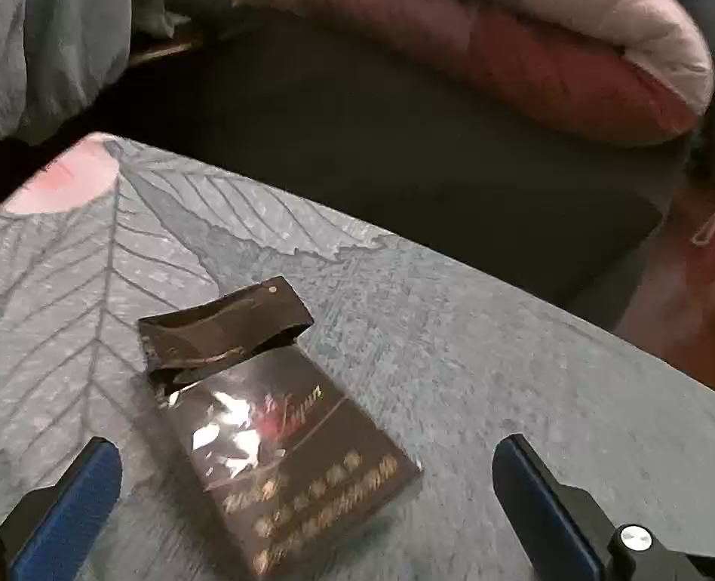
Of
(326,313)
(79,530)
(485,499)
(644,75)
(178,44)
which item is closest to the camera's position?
(79,530)

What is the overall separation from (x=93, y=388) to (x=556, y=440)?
0.176m

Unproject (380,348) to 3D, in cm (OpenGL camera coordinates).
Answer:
(0.9, -2.2, -17.8)

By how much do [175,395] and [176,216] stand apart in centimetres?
10.7

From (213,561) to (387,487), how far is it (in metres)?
0.056

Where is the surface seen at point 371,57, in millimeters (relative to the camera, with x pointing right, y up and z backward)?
(19, 237, -430)

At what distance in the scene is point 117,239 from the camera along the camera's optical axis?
0.184 metres

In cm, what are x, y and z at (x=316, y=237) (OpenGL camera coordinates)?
(-1.9, 2.4, -21.0)

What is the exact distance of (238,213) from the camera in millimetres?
210

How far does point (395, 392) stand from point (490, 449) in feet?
0.138

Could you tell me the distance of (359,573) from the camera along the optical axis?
121 millimetres

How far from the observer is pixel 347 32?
428 mm

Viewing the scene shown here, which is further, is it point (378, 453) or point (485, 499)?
point (485, 499)

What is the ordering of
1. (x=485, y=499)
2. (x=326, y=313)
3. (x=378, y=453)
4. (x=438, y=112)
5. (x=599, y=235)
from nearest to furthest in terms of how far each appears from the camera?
1. (x=378, y=453)
2. (x=485, y=499)
3. (x=326, y=313)
4. (x=599, y=235)
5. (x=438, y=112)

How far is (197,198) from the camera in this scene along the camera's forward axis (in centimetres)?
21.2

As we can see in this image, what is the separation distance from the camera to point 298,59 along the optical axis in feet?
1.597

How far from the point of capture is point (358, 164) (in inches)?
19.49

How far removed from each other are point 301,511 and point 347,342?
0.256 ft

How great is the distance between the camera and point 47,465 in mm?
116

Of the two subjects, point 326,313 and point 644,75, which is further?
point 644,75

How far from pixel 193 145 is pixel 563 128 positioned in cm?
51.9

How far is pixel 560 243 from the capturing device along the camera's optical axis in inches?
15.49

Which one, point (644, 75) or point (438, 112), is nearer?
point (644, 75)
